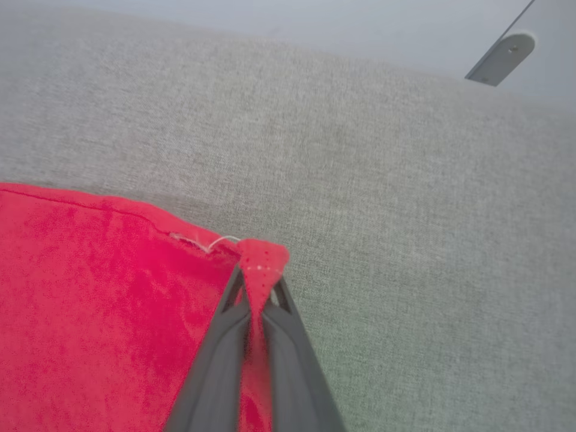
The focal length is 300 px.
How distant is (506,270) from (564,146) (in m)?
0.125

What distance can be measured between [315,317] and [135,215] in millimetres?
107

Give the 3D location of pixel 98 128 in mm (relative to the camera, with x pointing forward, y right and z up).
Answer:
(169, -117, 55)

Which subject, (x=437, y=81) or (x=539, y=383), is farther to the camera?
(x=437, y=81)

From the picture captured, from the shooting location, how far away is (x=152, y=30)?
205 millimetres

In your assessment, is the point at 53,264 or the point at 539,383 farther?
the point at 539,383

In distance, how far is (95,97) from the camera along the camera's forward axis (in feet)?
0.579

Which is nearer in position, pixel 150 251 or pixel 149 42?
pixel 150 251

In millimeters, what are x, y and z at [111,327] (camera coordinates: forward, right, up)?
(127, -81, -52)

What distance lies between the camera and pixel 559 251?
0.668ft

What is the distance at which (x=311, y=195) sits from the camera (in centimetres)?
17.9

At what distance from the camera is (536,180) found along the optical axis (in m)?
0.219

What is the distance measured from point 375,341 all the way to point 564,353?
118mm

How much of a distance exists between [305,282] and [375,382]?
2.37 inches

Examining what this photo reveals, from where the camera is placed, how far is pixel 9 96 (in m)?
0.166

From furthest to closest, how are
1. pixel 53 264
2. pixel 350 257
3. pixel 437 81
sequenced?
pixel 437 81
pixel 350 257
pixel 53 264

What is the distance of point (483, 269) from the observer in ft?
0.610

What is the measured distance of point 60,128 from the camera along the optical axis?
0.165 meters

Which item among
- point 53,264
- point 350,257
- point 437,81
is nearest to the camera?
point 53,264

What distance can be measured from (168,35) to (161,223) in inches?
6.07

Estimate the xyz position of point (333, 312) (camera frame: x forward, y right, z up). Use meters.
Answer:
(0.160, 0.023, -0.051)

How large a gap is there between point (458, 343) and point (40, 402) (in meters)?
0.204

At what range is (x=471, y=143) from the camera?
0.712ft
